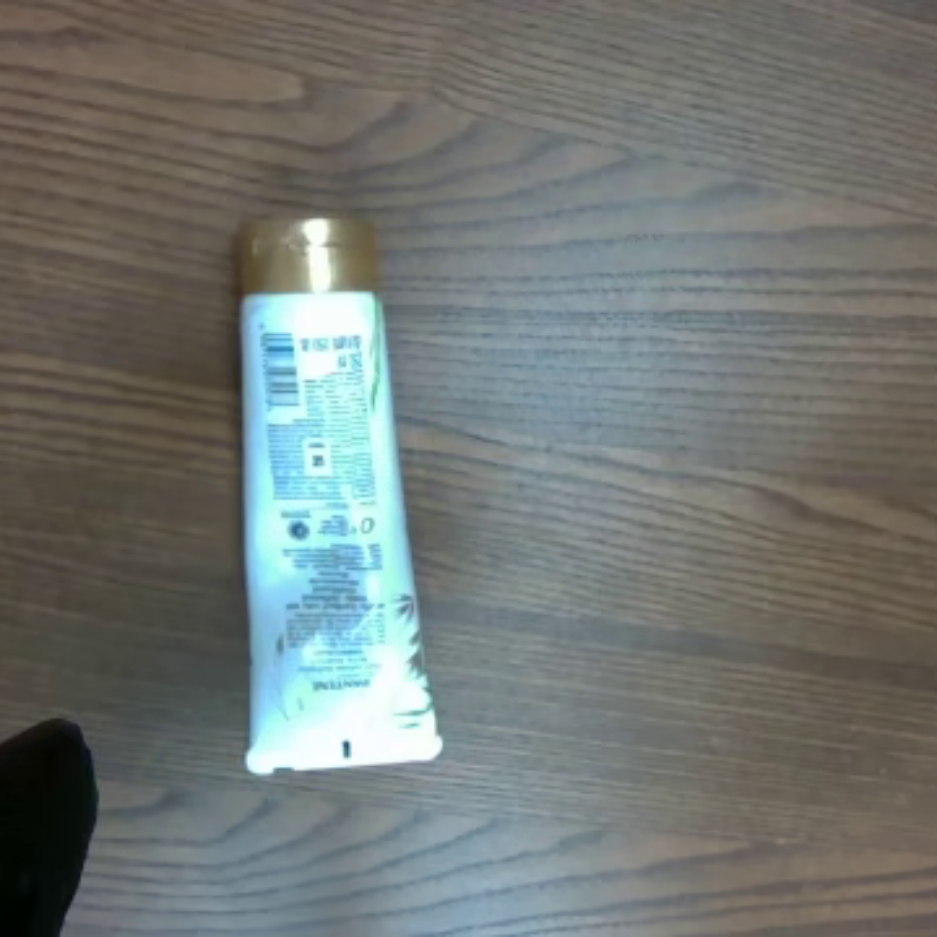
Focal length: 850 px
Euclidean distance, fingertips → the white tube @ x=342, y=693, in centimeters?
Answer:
24.4 centimetres
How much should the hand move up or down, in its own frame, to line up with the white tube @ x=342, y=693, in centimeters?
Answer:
down by 14.7 centimetres
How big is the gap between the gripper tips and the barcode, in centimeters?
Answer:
22.6 centimetres
